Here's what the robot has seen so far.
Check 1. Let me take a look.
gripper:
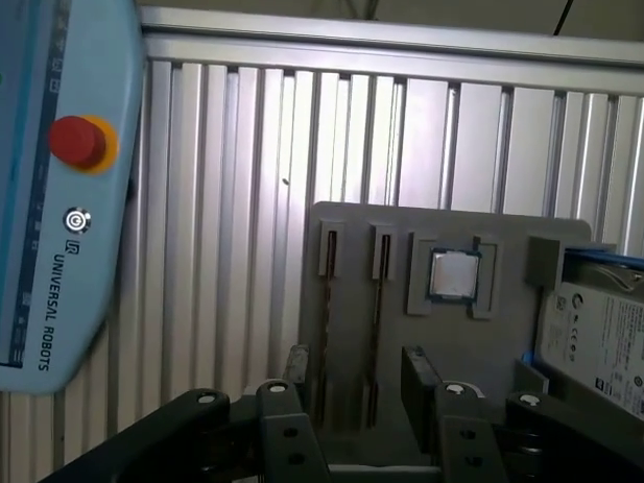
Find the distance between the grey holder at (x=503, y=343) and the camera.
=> The grey holder at (x=503, y=343) appears at a camera distance of 301 mm.
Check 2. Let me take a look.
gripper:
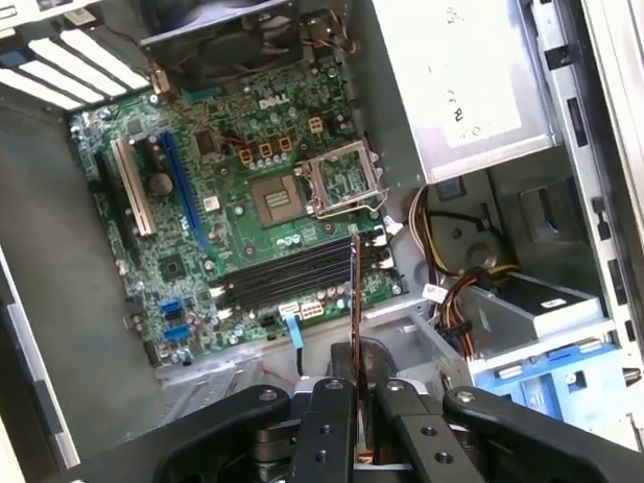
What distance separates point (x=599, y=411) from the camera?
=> The camera sees point (x=599, y=411) at a depth of 230 mm.
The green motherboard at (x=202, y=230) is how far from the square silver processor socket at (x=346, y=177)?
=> The Euclidean distance from the square silver processor socket at (x=346, y=177) to the green motherboard at (x=202, y=230) measures 139 mm.
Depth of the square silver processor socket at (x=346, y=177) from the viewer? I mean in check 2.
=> By my estimate, the square silver processor socket at (x=346, y=177) is 373 mm from the camera.
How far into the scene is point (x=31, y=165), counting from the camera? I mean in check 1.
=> From the lens, point (x=31, y=165) is about 264 mm away.
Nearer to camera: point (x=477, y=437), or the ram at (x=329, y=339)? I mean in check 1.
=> Weighing point (x=477, y=437) against the ram at (x=329, y=339) for camera distance, the nearer is point (x=477, y=437).
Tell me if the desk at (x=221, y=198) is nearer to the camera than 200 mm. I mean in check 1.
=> no
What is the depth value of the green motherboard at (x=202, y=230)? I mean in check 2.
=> The estimated depth of the green motherboard at (x=202, y=230) from the camera is 374 mm.
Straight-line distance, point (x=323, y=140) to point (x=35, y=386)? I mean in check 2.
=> Point (x=35, y=386) lies at a distance from point (x=323, y=140) of about 274 mm.
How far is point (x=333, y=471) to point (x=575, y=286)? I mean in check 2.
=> distance from point (x=333, y=471) to point (x=575, y=286) is roughly 255 mm
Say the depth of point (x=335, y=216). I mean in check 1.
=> From where the picture was taken, point (x=335, y=216) is about 292 mm away.
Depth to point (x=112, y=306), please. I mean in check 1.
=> The range from the camera to point (x=112, y=306) is 303 mm.
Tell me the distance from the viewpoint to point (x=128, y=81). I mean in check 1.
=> Point (x=128, y=81) appears at a camera distance of 260 mm.
